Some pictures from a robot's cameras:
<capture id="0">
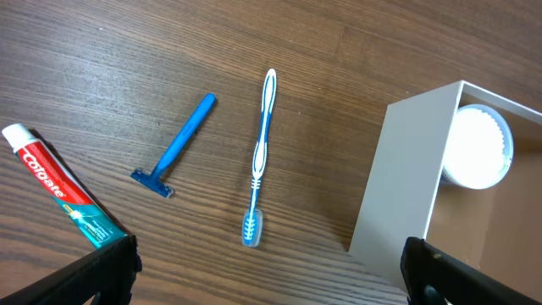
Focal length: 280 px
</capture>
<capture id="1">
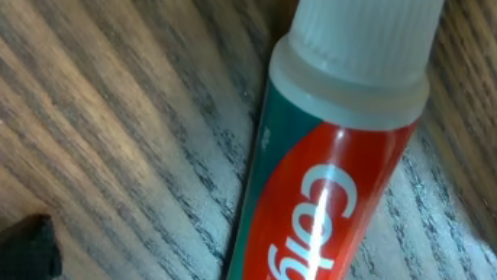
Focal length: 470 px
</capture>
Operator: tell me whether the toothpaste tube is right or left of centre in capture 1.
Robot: right
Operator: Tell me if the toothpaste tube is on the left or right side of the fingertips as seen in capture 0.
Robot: left
